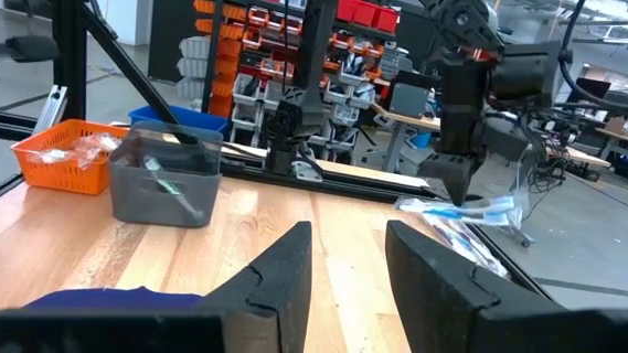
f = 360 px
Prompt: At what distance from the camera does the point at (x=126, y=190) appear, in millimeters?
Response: The camera is 437 mm from the point at (x=126, y=190).

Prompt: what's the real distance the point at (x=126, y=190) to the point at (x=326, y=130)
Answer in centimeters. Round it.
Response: Approximately 192 cm.

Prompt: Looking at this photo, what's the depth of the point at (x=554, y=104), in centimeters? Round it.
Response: The depth is 41 cm.

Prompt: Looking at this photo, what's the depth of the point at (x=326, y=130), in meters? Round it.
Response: It's roughly 2.31 m from the lens.

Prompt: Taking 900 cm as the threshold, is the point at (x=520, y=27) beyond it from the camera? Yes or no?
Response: no

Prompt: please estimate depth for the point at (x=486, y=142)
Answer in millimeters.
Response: The camera is 464 mm from the point at (x=486, y=142).

